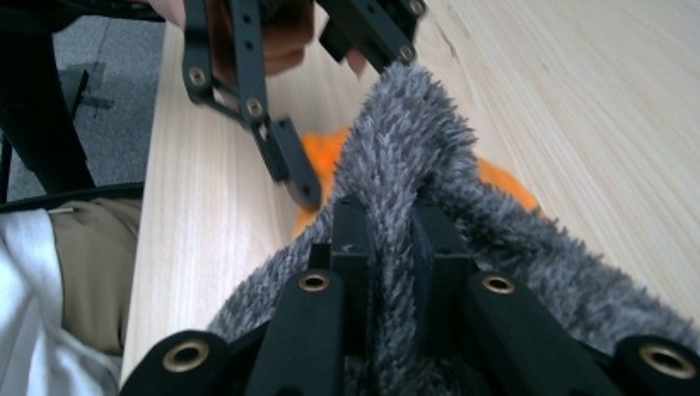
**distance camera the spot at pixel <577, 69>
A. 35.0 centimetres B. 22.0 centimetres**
A. 35.0 centimetres

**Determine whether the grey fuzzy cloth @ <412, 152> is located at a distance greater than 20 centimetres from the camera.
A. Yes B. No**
B. No

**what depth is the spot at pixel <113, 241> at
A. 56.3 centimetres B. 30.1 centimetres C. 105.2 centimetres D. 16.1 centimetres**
B. 30.1 centimetres

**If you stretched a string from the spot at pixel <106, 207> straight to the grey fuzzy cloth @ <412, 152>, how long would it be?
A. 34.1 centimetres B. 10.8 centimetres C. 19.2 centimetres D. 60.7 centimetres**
A. 34.1 centimetres

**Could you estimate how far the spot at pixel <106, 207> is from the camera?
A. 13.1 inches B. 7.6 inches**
A. 13.1 inches

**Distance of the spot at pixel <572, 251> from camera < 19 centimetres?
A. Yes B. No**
A. Yes

